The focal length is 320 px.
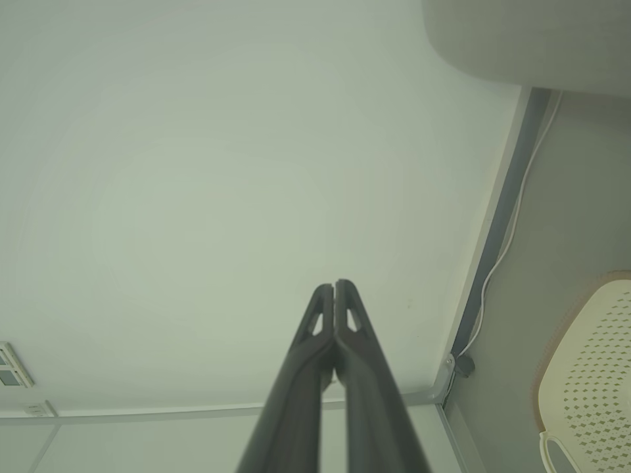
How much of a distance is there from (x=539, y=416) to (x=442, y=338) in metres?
0.52

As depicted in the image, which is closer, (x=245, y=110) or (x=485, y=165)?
(x=245, y=110)

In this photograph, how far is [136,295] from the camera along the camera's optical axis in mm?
806

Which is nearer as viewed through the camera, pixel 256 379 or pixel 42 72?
pixel 42 72

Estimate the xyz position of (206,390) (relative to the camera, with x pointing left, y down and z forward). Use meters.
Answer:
(0.340, 0.474, 0.979)

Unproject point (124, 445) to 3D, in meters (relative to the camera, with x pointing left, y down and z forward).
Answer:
(0.560, 0.609, 0.911)

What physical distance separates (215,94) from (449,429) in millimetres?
1103

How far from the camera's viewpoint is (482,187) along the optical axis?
0.75 metres

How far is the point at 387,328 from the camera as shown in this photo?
931 mm

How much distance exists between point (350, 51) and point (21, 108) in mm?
603

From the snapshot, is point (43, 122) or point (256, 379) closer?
point (43, 122)

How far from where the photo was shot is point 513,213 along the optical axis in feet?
2.52

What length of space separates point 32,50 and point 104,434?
993mm

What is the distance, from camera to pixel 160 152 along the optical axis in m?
0.66

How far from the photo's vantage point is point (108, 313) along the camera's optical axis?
82.5cm

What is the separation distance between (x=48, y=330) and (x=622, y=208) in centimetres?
126.4

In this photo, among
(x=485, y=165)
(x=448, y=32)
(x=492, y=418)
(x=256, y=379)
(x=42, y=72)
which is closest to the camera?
(x=448, y=32)

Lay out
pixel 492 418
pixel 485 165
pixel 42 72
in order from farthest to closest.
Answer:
pixel 492 418 → pixel 485 165 → pixel 42 72

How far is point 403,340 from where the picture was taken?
37.88 inches

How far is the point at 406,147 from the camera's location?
2.286ft

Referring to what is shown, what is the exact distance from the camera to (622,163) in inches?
19.47

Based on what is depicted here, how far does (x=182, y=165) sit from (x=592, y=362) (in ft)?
2.60

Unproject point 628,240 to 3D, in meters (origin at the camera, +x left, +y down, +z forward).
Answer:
(-0.495, 0.004, 0.478)
